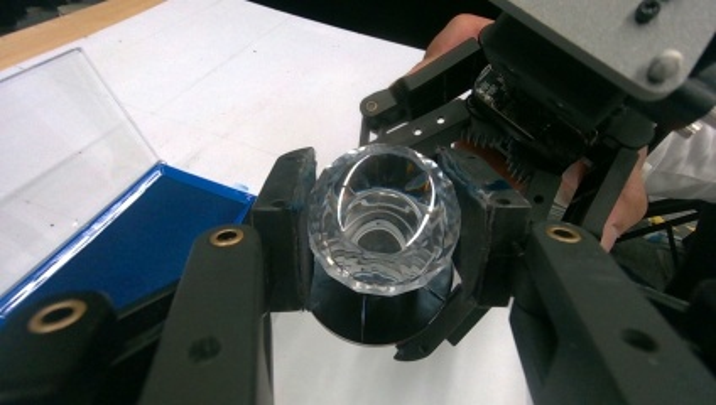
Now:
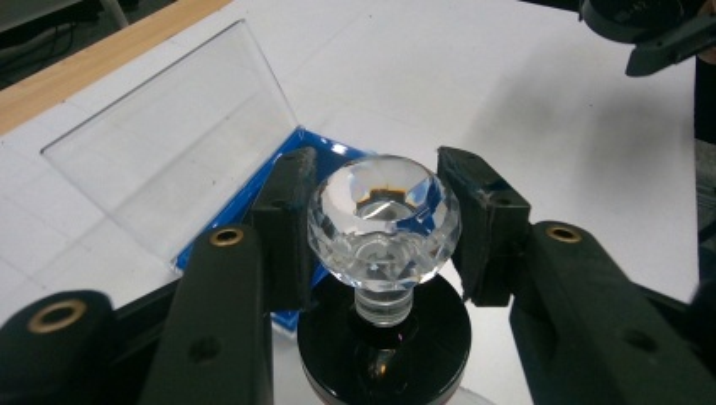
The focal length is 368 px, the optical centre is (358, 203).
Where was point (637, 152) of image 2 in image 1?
hidden
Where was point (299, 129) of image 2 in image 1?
[160, 164]
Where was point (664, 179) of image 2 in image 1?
hidden
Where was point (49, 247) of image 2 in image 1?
out of view
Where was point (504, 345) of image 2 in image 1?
[360, 376]
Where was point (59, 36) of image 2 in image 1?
out of view
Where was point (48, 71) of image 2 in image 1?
out of view
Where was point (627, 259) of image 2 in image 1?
hidden
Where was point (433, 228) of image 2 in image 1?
moved
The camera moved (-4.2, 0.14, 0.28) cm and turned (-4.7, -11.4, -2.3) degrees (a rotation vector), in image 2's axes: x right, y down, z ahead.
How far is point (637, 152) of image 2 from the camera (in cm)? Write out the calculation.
Same point in image 1: hidden, so can't triangulate
Depth ~ 29.4 cm
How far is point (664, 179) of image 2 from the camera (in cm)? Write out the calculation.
Same point in image 1: hidden, so can't triangulate
Depth ~ 27.7 cm
